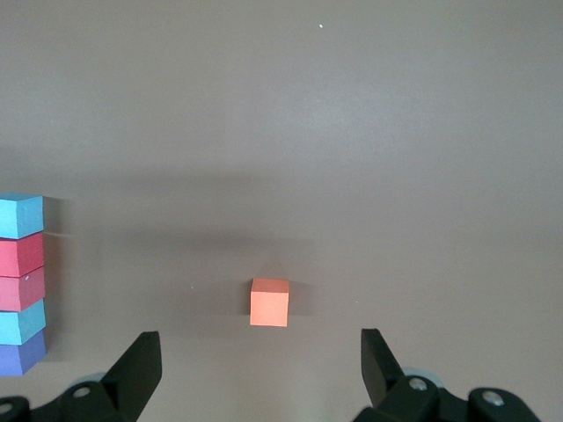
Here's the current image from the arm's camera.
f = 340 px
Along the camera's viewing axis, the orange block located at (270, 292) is 55.5 cm out.
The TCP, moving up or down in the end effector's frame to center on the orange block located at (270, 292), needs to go 11.5 cm down.
